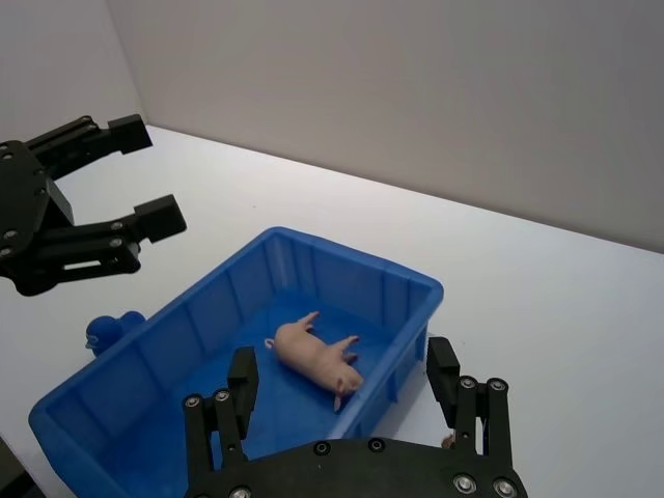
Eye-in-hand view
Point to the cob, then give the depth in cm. Not visible
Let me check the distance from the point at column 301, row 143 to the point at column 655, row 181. About 45.5 cm
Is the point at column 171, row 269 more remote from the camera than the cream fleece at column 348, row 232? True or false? Not visible
